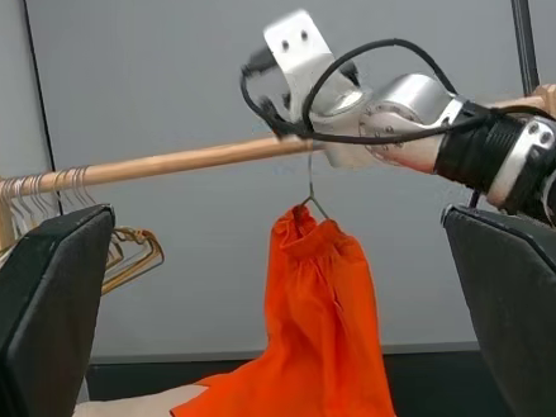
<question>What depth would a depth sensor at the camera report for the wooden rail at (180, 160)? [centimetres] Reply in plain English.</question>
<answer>I'd estimate 67.3 centimetres.</answer>
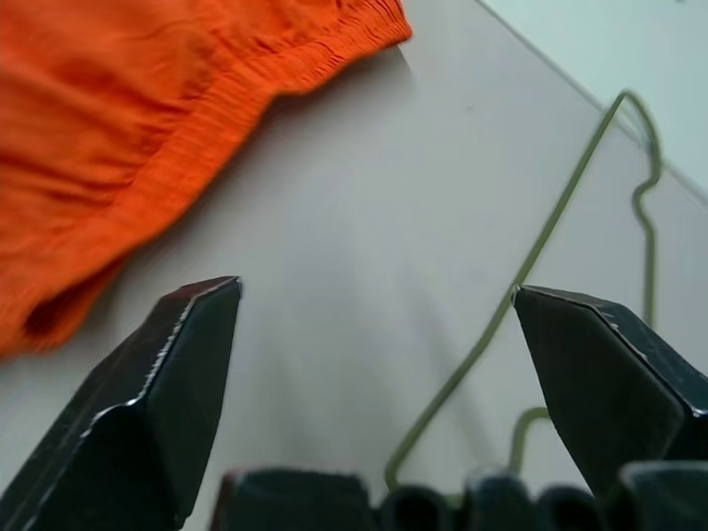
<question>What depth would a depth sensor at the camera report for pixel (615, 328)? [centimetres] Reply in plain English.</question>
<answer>I'd estimate 6.9 centimetres.</answer>
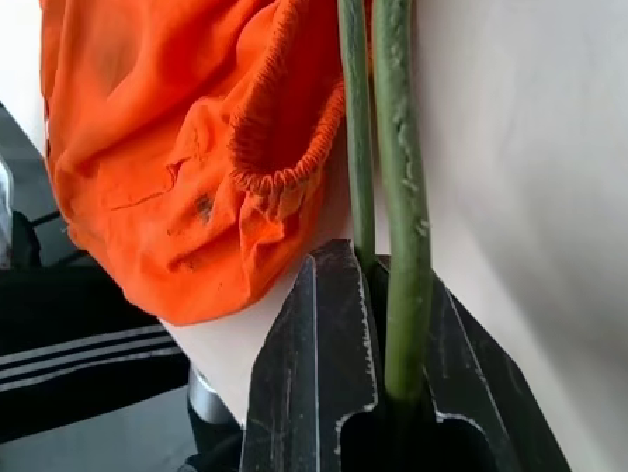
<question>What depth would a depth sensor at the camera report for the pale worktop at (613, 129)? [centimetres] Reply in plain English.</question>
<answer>I'd estimate 10.8 centimetres.</answer>
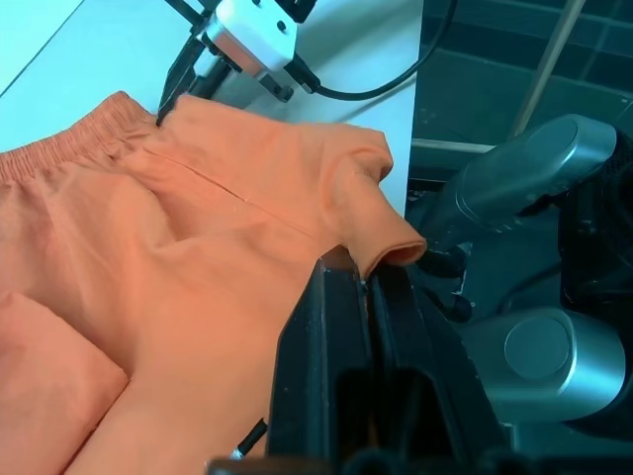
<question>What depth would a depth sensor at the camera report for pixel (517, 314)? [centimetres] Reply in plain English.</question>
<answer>I'd estimate 36.2 centimetres.</answer>
